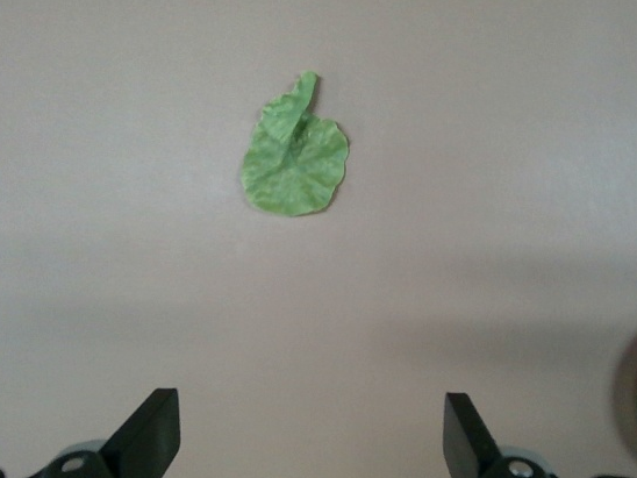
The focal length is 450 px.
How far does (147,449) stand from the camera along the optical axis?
128 millimetres

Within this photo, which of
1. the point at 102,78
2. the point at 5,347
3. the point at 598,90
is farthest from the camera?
the point at 5,347

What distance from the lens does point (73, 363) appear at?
51.4cm

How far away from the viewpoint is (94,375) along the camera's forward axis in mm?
512

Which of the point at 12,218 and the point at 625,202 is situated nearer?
the point at 625,202

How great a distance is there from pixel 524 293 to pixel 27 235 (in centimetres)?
53.9

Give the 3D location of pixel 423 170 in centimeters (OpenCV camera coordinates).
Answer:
(10.7, -7.0, 45.5)

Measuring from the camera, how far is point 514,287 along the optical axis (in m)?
0.452

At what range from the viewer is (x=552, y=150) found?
43.8 cm

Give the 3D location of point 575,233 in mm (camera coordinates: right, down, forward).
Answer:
(260, -6, 441)

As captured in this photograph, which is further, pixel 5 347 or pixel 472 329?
pixel 5 347

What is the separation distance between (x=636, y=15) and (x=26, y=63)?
0.625 metres

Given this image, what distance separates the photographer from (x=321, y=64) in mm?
460

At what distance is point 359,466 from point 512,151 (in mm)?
370

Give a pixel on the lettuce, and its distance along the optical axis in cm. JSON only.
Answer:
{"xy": [295, 158], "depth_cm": 46.6}

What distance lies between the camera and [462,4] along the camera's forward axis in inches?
17.29

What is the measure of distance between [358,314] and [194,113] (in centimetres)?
27.2

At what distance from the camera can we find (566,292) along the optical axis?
0.446 meters
